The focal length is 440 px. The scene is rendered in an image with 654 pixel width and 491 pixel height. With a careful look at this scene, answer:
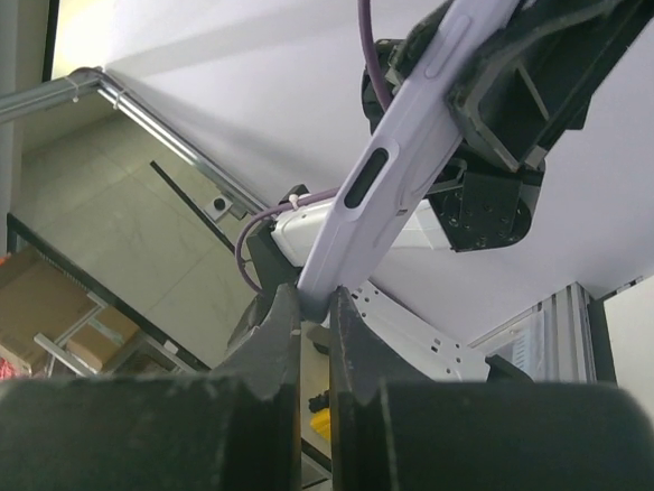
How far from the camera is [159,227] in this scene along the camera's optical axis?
314.9cm

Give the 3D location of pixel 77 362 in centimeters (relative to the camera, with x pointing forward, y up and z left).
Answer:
(247.9, -67.1, 142.9)

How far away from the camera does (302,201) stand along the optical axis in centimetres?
43.5

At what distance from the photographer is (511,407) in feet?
0.107

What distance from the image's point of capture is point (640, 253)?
2.174ft

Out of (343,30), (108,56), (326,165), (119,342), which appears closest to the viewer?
(343,30)

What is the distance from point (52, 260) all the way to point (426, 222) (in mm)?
2981

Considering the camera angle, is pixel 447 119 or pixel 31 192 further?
pixel 31 192

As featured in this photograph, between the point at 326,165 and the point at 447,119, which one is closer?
the point at 447,119

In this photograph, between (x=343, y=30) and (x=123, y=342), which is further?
(x=123, y=342)

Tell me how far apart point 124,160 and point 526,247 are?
128.60 inches

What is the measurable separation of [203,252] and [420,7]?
2828mm

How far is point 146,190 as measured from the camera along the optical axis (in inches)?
128.54

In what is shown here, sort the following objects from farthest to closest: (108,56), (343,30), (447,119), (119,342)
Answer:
(119,342) > (108,56) > (343,30) > (447,119)

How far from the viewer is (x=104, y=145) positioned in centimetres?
330.0

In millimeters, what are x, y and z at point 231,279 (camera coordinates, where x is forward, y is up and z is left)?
(3161, -247, 693)

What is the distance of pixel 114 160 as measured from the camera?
3.274 meters

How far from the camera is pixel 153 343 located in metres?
2.767

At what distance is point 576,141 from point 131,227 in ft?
9.837

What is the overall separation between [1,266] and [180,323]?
42.79 inches

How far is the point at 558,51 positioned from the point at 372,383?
0.529ft

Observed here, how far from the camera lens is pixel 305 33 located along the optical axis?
657mm

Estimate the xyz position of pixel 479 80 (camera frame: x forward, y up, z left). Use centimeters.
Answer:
(12.1, 4.6, -4.3)
